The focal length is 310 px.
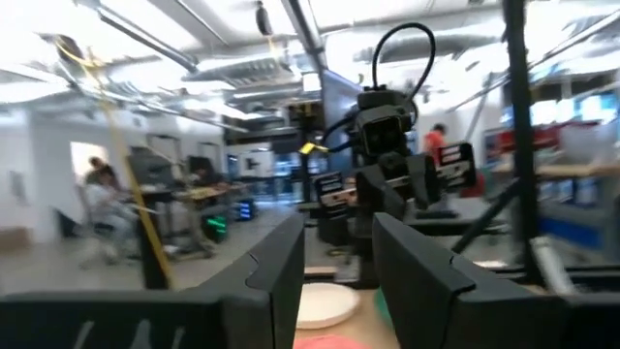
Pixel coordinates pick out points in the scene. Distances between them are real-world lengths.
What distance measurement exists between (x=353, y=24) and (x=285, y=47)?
2.998ft

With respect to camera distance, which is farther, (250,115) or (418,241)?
(250,115)

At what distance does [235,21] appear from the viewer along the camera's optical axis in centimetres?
368.1

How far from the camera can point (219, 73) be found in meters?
4.382

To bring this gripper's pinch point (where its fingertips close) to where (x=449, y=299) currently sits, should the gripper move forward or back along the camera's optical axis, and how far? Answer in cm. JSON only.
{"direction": "back", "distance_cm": 5.0}

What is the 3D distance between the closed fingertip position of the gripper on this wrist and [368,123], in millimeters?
298

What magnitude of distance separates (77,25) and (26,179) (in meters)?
2.866

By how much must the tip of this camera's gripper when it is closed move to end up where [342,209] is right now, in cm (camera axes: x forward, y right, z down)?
(27.6, 2.7, 2.0)

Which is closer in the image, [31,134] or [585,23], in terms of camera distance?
[585,23]

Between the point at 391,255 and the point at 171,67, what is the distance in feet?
16.032

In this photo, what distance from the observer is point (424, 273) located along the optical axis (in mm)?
69

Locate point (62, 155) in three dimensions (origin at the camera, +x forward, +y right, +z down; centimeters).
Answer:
(514.1, -414.3, -36.5)

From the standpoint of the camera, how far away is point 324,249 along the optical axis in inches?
148.66

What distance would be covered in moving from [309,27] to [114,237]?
332.0 centimetres

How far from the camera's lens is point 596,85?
14.838ft

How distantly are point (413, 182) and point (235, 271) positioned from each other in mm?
316

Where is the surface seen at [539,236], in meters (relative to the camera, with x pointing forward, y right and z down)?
(0.687, 0.502, 0.129)

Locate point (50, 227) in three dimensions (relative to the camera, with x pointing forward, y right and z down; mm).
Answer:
(4969, -4192, 796)

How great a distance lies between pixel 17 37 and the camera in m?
3.402

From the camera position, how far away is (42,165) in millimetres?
4927

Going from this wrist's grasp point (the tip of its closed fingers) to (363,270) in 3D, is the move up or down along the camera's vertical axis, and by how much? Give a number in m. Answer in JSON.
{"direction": "down", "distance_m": 0.211}

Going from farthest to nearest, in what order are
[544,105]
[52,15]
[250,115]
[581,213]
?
[250,115]
[544,105]
[52,15]
[581,213]

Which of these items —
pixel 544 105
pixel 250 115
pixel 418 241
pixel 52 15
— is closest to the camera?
pixel 418 241

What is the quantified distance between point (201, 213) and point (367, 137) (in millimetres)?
4546

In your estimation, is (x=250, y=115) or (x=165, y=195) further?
(x=250, y=115)

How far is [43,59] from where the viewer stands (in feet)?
12.445

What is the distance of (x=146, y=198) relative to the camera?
3750 millimetres
